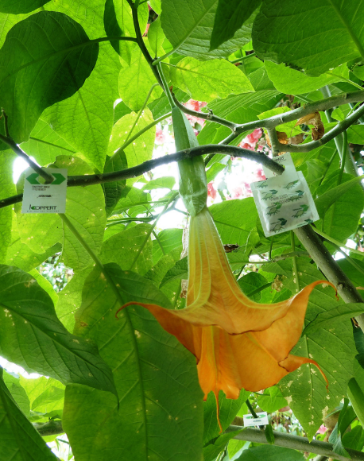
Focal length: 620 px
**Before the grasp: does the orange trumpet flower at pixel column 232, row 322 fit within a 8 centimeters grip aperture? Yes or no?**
no

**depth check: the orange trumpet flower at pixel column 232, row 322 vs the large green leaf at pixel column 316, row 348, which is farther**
the large green leaf

